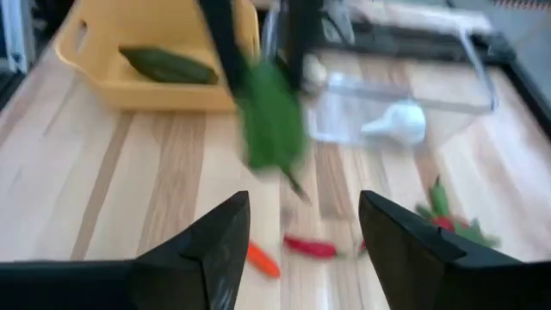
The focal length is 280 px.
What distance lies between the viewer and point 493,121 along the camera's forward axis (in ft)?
1.372

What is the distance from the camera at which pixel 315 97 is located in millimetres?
396

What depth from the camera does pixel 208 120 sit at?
35.0 cm

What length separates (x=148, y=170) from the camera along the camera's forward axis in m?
0.302

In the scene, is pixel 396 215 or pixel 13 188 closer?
pixel 396 215

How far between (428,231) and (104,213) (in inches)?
11.42

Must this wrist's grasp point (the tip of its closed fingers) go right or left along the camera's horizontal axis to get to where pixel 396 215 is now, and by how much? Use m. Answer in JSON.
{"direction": "right", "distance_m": 0.024}

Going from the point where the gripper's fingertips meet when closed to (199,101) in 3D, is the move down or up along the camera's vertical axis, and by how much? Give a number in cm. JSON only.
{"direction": "up", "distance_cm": 8.3}

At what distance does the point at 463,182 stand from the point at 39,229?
1.523 ft

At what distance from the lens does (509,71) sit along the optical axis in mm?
484

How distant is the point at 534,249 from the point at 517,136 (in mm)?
178

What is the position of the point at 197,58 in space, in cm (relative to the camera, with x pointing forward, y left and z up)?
(40.1, 11.6, 14.2)

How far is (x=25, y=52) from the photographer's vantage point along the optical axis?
1.150 ft

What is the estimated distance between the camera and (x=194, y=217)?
28.1 centimetres

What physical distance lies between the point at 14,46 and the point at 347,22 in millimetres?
469

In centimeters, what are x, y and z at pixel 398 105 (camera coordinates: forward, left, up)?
(34.2, -14.7, 6.3)

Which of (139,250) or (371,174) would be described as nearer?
(139,250)

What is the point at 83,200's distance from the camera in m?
0.275

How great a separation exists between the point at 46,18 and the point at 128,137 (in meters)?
0.255

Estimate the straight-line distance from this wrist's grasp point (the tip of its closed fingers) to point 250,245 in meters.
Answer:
0.175

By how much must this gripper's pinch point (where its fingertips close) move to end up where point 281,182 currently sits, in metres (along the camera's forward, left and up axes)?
(0.207, 0.007, -0.010)

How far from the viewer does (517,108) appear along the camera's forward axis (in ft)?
1.455

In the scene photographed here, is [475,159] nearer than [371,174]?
No

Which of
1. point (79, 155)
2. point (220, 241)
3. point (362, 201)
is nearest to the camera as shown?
point (220, 241)

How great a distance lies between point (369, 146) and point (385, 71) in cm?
16.5

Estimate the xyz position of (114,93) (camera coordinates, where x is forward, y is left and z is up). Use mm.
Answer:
(304, 179, 69)

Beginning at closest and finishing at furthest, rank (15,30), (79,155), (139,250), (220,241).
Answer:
(220,241) → (139,250) → (79,155) → (15,30)
